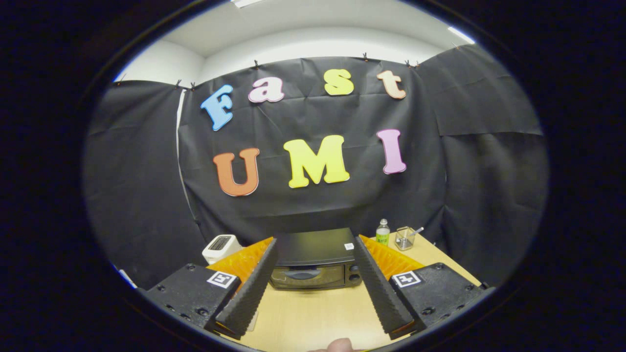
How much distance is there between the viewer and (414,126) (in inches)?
34.56

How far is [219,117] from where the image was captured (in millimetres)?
848

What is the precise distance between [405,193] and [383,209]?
191 mm

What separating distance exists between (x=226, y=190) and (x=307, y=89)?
91.6cm

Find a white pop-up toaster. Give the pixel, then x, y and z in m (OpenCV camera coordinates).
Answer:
(221,247), at (-0.425, 0.347, 0.534)

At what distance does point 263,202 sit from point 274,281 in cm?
53.8

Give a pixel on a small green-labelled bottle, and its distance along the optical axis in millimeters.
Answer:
[383, 233], 584 millimeters

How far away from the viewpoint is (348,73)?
2.952 ft

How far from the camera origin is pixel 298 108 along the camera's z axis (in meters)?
0.89

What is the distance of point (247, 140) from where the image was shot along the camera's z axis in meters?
0.87

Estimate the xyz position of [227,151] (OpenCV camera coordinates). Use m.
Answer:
(-0.565, -0.193, 0.856)

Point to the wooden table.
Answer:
(313, 313)

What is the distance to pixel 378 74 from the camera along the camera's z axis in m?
0.89

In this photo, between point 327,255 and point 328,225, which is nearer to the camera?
point 327,255

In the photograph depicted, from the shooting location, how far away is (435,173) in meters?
0.86

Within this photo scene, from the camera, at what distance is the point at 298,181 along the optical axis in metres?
0.89

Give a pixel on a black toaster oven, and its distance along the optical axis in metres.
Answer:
(313, 262), 0.408 metres

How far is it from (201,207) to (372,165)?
115.7 cm

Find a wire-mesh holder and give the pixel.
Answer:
[405,237]

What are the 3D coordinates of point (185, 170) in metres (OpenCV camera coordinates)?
(-0.915, -0.067, 0.800)

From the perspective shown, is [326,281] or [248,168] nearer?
[326,281]
